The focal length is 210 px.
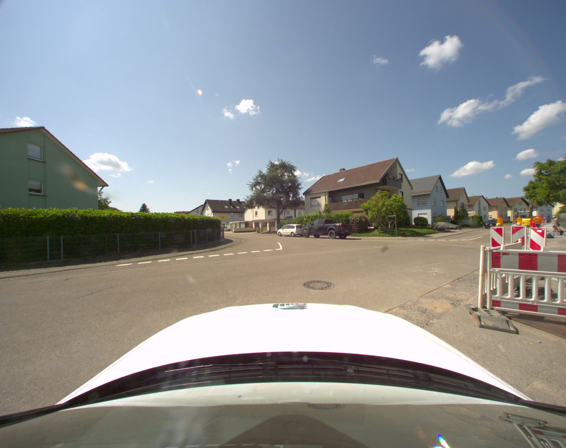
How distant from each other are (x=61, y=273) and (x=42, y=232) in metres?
3.83

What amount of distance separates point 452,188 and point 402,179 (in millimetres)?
37854

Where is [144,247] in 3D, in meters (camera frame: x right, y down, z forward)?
(-8.64, 1.49, 12.86)

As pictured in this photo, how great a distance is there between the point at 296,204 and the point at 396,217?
20.4 meters

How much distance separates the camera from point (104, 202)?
46651mm

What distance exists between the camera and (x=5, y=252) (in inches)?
354

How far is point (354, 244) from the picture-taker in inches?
535

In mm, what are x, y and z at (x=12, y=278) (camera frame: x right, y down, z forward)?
(-9193, 1837, 7097)

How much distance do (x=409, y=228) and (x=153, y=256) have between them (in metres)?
26.5

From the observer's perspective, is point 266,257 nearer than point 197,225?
Yes

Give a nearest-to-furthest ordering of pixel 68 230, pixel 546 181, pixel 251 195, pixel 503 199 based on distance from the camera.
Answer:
pixel 68 230 < pixel 546 181 < pixel 251 195 < pixel 503 199

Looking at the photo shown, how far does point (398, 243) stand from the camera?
14.0 m

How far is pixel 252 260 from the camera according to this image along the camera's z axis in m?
8.46

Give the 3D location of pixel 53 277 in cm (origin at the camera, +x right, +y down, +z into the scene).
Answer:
(-764, 177, 693)

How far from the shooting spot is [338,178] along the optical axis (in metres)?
35.8

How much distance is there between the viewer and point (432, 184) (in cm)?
4134

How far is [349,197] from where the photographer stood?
3226cm

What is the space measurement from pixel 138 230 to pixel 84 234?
2.38 metres

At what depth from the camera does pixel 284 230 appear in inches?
1102

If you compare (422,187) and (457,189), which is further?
(457,189)

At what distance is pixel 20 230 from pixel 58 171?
518 inches

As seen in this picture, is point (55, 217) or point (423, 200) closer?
point (55, 217)

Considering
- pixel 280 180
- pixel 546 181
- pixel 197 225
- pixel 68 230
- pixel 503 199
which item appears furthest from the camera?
pixel 503 199
